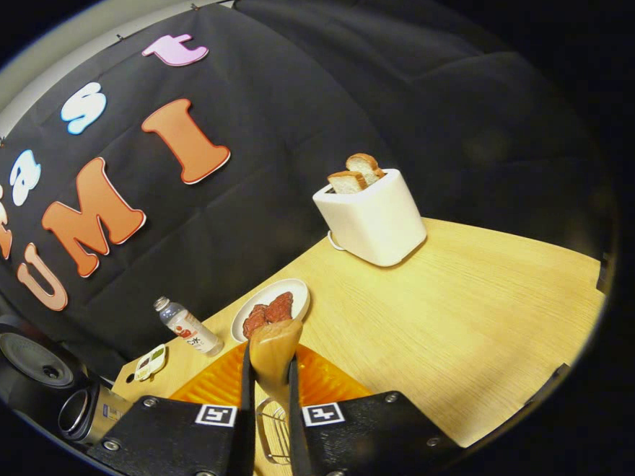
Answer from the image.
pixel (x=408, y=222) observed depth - 36.7 cm
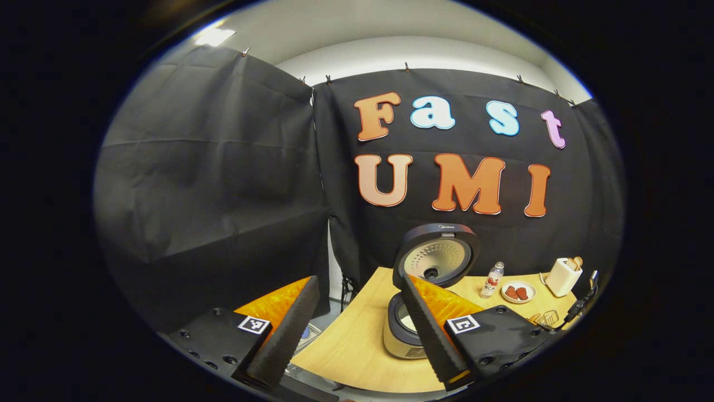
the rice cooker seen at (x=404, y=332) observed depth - 30.0 cm
